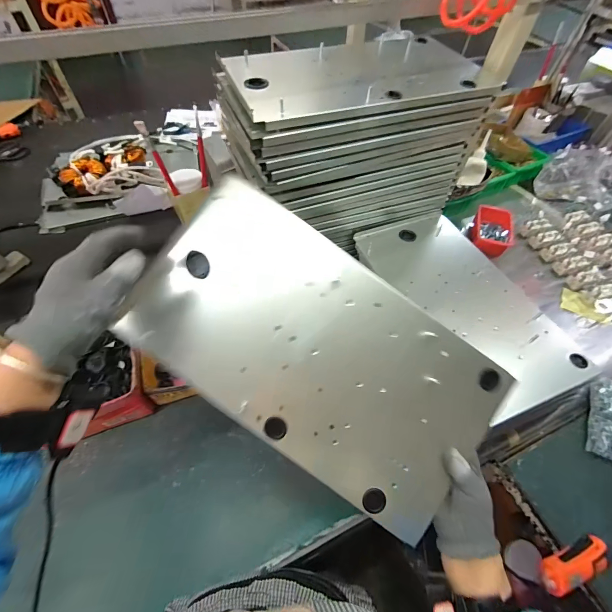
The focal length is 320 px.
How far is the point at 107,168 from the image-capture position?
994 millimetres

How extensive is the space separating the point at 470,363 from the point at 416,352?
7.2 centimetres

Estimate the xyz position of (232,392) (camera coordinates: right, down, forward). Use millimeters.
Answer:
(-93, 110, 401)

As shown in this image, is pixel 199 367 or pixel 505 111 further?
pixel 505 111

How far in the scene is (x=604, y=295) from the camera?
811 mm

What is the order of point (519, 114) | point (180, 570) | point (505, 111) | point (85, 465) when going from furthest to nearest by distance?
point (505, 111) → point (519, 114) → point (85, 465) → point (180, 570)

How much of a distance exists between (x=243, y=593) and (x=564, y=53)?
186.8cm

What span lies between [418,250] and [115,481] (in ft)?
2.587

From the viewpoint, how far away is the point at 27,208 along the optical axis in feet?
3.544

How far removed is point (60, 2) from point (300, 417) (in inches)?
41.82

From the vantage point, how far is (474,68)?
639 millimetres

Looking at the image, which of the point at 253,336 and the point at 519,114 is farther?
the point at 519,114

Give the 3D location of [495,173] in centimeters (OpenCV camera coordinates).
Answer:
(66.3, -46.5, 110.8)

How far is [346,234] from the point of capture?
76.9 cm

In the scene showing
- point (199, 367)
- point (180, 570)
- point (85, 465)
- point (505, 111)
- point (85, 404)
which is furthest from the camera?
point (505, 111)

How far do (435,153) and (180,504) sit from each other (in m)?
0.865

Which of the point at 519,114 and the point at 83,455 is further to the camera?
the point at 519,114

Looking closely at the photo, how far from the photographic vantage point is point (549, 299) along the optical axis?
845mm

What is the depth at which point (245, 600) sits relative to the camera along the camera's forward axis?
391 mm

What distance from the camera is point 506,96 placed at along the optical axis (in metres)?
1.355

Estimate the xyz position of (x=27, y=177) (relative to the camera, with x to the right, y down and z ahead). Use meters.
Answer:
(-0.983, -0.454, 1.115)

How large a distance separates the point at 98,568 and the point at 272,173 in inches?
27.38

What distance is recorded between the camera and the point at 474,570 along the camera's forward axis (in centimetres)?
36.7
